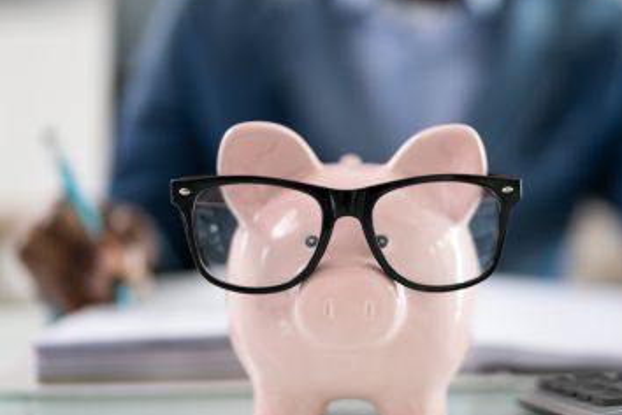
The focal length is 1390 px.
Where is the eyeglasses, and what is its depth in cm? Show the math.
Position in the image: (311, 213)
Endpoints: (185, 227), (505, 227)
Apparent size = 505 - 185 = 320 px
Actual size: about 13.1 cm
Distance = focal length * actual size / apparent size = 1390 * 13.1 / 320 = 56.9 cm
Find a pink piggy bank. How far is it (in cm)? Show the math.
Position in the image: (348, 278)
Endpoints: (348, 159), (352, 398)
Apparent size = sqrt((352 - 348)^2 + (398 - 159)^2) = 239 px
Actual size: about 9.8 cm
Distance = focal length * actual size / apparent size = 1390 * 9.8 / 239 = 57.0 cm
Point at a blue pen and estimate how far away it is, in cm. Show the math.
Position in the image: (81, 204)
Endpoints: (46, 131), (127, 303)
Apparent size = sqrt((127 - 46)^2 + (303 - 131)^2) = 190 px
Actual size: about 11.3 cm
Distance = focal length * actual size / apparent size = 1390 * 11.3 / 190 = 82.7 cm
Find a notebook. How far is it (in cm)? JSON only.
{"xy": [208, 350], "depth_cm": 70.3}
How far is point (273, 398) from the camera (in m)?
0.585
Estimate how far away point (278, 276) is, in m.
0.559
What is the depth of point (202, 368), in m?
0.704
